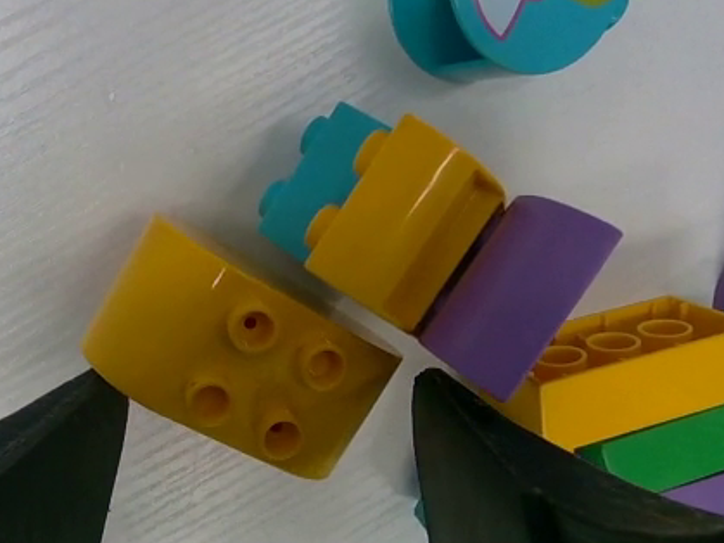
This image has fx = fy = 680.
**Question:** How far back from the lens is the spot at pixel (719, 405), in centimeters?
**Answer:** 17.9cm

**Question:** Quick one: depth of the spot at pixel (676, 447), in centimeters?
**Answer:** 17.7cm

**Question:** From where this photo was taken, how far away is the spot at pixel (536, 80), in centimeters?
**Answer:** 17.7cm

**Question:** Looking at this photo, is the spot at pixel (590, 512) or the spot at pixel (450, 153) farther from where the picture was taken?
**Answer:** The spot at pixel (450, 153)

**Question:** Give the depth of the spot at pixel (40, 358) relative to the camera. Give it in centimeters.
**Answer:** 14.7cm

